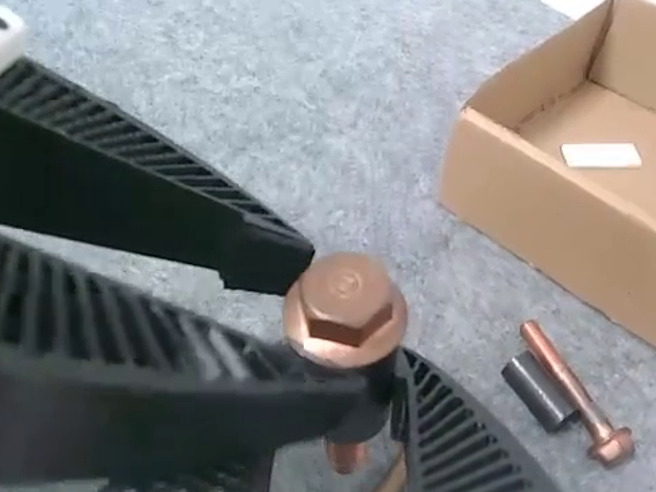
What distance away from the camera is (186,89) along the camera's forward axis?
0.408 meters

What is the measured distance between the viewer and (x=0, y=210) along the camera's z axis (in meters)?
0.108

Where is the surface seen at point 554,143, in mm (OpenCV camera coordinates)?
(147, -67, 386)

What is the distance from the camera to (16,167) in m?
0.104

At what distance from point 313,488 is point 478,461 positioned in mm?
176

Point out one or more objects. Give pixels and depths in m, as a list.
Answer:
- sleeve [361,415]: 0.120 m

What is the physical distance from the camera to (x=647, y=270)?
26.7 cm

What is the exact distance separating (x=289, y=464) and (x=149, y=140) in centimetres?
18.3

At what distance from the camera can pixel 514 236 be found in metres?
0.318

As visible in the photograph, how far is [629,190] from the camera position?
362 millimetres

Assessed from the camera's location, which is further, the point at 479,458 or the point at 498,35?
the point at 498,35

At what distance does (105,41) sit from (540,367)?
0.359 m

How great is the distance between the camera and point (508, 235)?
32.2 centimetres

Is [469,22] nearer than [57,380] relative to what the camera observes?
No

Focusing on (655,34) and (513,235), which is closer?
(513,235)

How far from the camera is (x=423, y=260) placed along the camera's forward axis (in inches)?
12.83

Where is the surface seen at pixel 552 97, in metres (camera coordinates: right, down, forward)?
(0.154, -0.102, 0.406)

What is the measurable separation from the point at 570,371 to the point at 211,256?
0.216 meters
